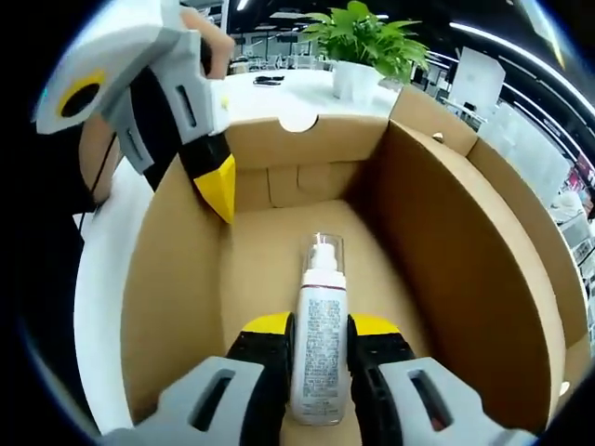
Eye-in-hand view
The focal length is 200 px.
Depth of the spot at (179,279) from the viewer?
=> 7.8cm
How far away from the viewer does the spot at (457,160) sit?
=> 13.9cm
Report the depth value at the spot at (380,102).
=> 55.0cm
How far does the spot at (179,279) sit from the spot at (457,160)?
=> 23.0cm
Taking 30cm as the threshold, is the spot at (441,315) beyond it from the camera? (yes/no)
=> No
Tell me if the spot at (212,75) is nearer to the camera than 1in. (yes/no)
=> No
